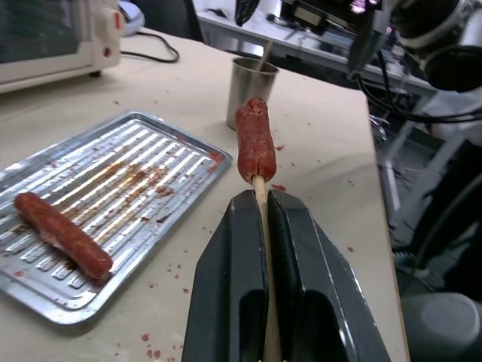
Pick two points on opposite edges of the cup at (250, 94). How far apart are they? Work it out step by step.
True size ≈ 5.3 cm
Endpoints: (229, 92), (268, 97)
Size in pixels = √((268 - 229)² + (97 - 92)²) = 39 px
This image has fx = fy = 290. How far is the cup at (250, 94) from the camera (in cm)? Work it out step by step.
Depth = focal length × true size / size in pixels = 290 × 5.3 / 39 = 39.4 cm
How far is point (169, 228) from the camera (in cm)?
23.3
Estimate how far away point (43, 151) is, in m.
0.267
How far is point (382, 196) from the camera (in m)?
0.347
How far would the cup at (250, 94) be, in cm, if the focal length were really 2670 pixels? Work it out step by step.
Depth = focal length × true size / size in pixels = 2670 × 5.3 / 39 = 362.8 cm
